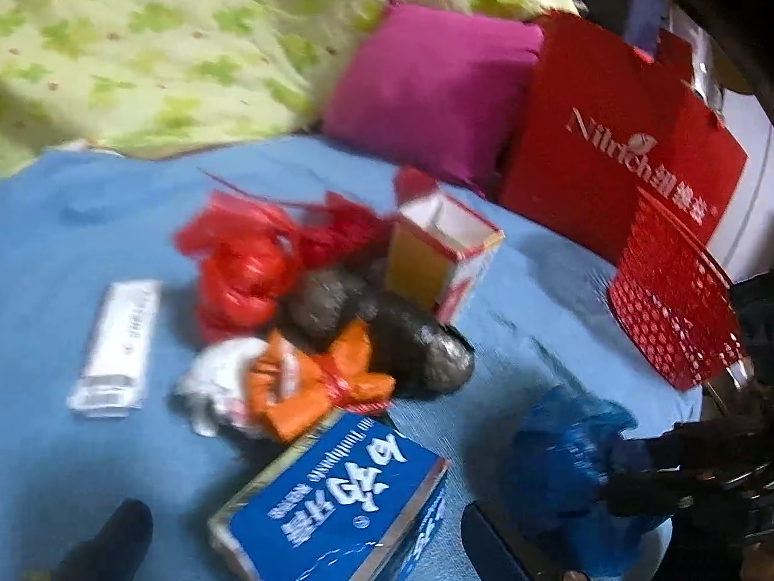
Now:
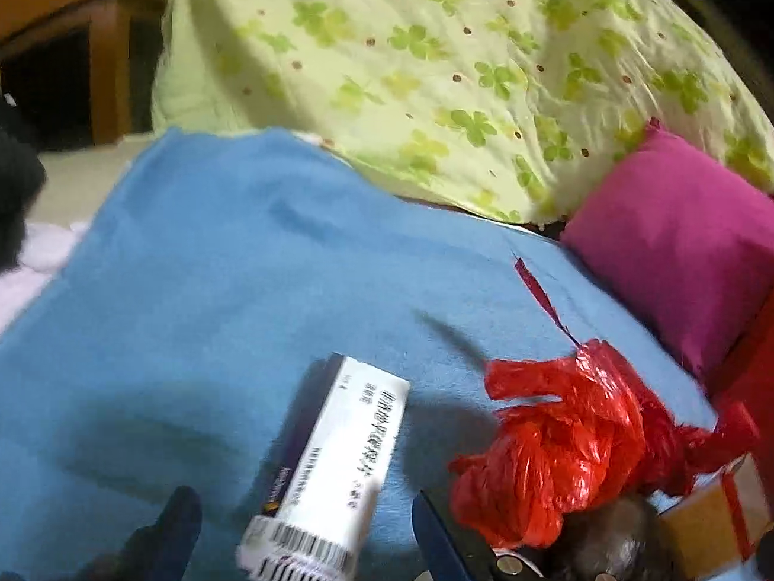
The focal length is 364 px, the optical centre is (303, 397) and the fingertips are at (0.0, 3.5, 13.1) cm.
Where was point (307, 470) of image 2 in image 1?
[98, 349]
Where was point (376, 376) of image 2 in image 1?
[137, 284]
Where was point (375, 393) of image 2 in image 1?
[137, 294]
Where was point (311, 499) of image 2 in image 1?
[102, 361]
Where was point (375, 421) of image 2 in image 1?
[137, 308]
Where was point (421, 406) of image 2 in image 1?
[178, 291]
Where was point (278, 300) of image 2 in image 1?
[76, 275]
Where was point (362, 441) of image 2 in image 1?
[129, 321]
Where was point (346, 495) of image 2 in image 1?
[124, 351]
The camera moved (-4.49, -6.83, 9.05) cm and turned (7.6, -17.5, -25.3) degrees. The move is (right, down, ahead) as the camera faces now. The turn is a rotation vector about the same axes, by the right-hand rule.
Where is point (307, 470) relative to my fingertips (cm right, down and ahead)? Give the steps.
Match in image 1: (98, 349)
Lens distortion: too large to triangulate
Depth by eye ~ 14.2 cm
Right of the camera = (x - centre x) * depth / focal length = (307 - 303) * 14.2 / 364 = 0.2 cm
Down from the camera = (y - centre y) * depth / focal length = (470 - 397) * 14.2 / 364 = 2.8 cm
From the fingertips = (right, down, depth) - fingertips = (0.2, 2.8, 14.2) - (0.0, 3.5, 13.1) = (0.2, -0.7, 1.1) cm
Would the fingertips close on that exact spot? maybe
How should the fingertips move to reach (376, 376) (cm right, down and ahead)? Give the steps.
Match in image 1: (137, 284)
Lens distortion: too large to triangulate
Depth by eye ~ 18.5 cm
Right of the camera = (x - centre x) * depth / focal length = (376 - 303) * 18.5 / 364 = 3.7 cm
Down from the camera = (y - centre y) * depth / focal length = (376 - 397) * 18.5 / 364 = -1.1 cm
From the fingertips = (right, down, depth) - fingertips = (3.7, -1.1, 18.5) - (0.0, 3.5, 13.1) = (3.7, -4.6, 5.4) cm
Would the fingertips close on that exact spot? no
